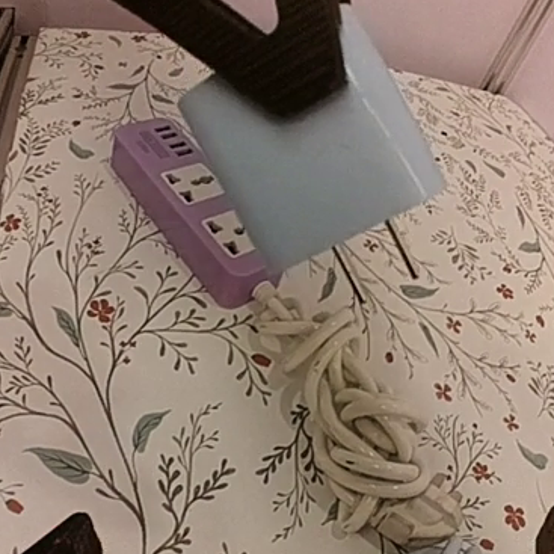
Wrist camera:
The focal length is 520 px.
If the purple plastic power strip is dragged toward the light-blue rectangular plug, which side of the purple plastic power strip trails, left or right?
(a) right
(b) left
Answer:
(b) left
Would the purple plastic power strip need a longer hook than the light-blue rectangular plug to pull it in to the camera?
(a) no
(b) yes
Answer:
(b) yes
If the camera had to face the purple plastic power strip squarely, which way would it rotate, right or left?
(a) right
(b) left
Answer:
(b) left
Does `assert z(the purple plastic power strip) >= z(the light-blue rectangular plug)` pass, with z the distance along the camera's optical axis?
(a) no
(b) yes
Answer:
(b) yes
